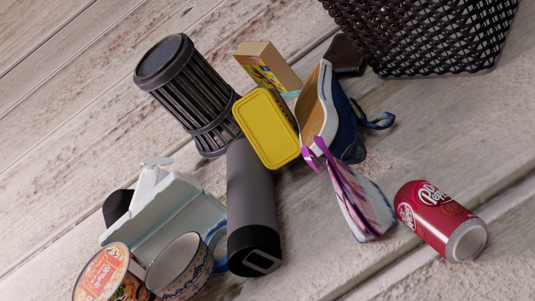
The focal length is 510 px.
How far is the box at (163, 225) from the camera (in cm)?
88.0
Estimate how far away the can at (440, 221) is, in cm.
64.1
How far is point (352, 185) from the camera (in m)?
0.665
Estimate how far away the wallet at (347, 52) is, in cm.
101.9
